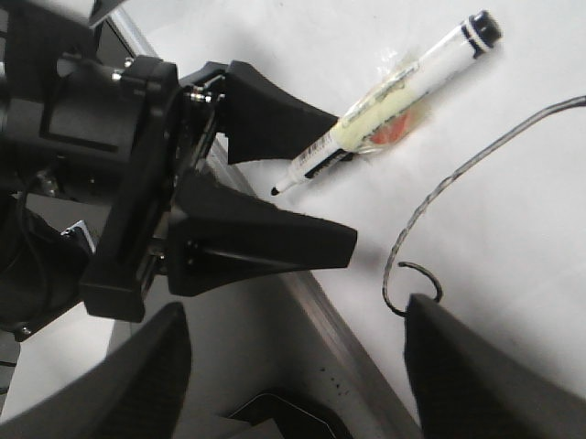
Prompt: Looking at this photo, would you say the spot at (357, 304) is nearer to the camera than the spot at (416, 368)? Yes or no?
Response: No

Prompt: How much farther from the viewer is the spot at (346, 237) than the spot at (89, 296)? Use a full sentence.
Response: Taking the spot at (89, 296) as the reference, the spot at (346, 237) is farther away by 30 mm.

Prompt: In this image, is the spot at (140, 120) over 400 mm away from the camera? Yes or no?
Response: No

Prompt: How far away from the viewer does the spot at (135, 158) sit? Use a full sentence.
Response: The spot at (135, 158) is at a depth of 157 mm.

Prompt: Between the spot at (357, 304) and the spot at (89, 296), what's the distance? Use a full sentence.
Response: The Euclidean distance from the spot at (357, 304) to the spot at (89, 296) measures 145 mm.

